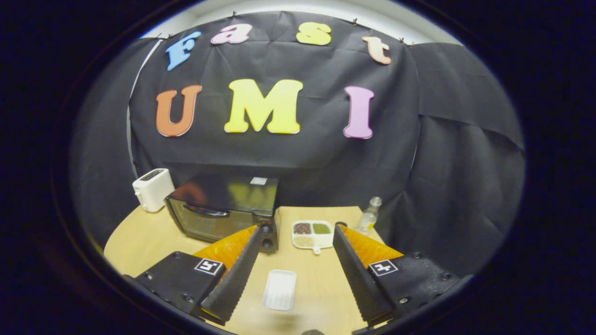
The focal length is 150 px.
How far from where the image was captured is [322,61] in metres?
0.59

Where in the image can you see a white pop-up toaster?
(153, 189)

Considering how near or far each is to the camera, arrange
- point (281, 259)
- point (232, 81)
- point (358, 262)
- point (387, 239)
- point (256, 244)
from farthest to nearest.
1. point (387, 239)
2. point (232, 81)
3. point (281, 259)
4. point (256, 244)
5. point (358, 262)

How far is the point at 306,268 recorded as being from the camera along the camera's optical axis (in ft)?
1.18

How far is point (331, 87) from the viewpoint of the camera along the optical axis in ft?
2.08

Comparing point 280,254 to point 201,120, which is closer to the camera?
point 280,254

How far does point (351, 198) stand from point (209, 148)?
0.82m

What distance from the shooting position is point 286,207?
68.6 centimetres

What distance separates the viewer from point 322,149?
0.72 m

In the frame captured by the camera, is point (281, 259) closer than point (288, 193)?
Yes

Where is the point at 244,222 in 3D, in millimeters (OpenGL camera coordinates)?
(-137, -159, -348)

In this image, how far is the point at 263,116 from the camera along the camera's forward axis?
660mm

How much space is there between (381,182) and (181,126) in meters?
1.16

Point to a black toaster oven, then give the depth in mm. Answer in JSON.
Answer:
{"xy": [224, 209], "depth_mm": 336}

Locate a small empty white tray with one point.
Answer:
(279, 290)

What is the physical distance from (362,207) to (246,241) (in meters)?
0.88

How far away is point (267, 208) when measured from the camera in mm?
361

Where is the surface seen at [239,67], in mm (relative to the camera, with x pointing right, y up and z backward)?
(-290, 568, -557)

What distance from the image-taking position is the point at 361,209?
2.787 ft

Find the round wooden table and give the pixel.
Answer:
(148,238)

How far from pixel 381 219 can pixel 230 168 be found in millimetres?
994

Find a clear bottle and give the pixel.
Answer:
(368,216)
